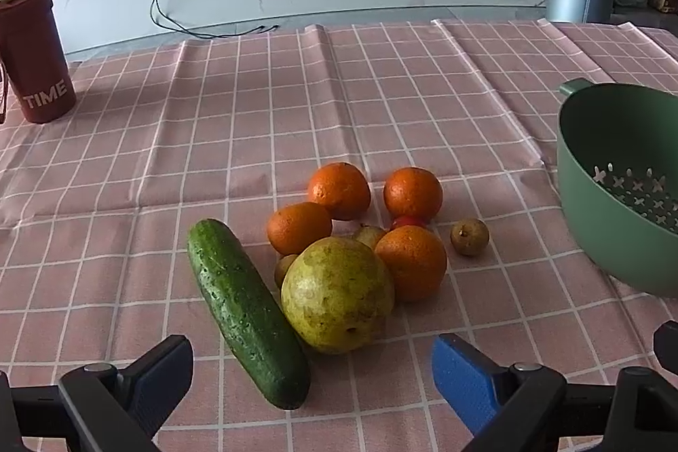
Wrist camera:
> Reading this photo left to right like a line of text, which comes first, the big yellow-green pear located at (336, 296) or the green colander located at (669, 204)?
the big yellow-green pear
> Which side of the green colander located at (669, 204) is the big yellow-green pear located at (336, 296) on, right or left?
left
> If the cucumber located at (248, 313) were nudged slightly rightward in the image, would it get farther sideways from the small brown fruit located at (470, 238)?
no
